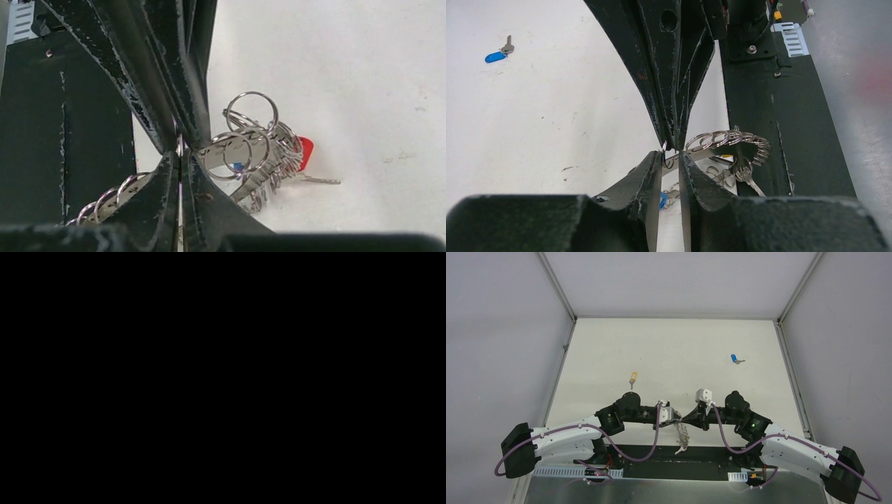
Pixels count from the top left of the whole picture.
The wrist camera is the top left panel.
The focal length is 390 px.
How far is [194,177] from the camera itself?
113mm

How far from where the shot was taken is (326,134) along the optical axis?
1.017ft

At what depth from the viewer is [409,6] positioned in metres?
0.36

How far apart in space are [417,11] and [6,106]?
38.4 cm

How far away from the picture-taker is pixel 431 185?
288 millimetres

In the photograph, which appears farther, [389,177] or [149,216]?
[389,177]

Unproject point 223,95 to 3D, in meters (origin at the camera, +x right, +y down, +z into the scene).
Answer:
(-0.001, -0.026, 0.331)

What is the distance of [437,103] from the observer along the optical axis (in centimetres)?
31.6

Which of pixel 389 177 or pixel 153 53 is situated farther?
pixel 389 177

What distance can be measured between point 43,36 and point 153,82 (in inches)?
11.80

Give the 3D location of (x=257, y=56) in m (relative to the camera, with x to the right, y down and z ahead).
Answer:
(0.029, -0.062, 0.347)

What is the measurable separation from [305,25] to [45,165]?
0.26m

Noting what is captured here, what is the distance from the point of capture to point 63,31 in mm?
376

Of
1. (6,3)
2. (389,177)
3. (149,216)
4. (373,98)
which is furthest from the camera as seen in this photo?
(6,3)

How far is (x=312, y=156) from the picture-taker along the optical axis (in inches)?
11.93

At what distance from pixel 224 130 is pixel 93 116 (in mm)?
117

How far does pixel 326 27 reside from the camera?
0.36 m
